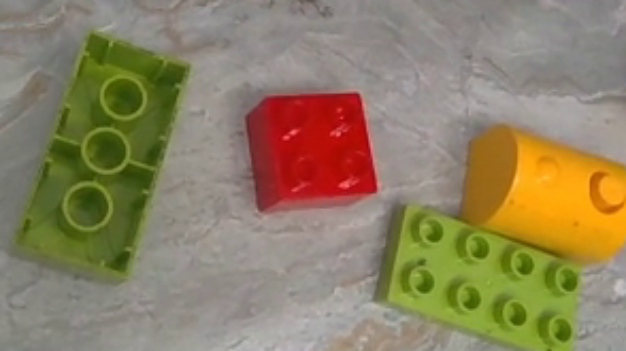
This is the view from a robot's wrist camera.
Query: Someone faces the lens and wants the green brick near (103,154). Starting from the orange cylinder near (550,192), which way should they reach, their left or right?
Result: Right
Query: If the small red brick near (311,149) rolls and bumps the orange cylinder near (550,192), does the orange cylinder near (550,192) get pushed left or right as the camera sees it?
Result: Right
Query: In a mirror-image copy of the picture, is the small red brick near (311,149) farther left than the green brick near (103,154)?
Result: Yes
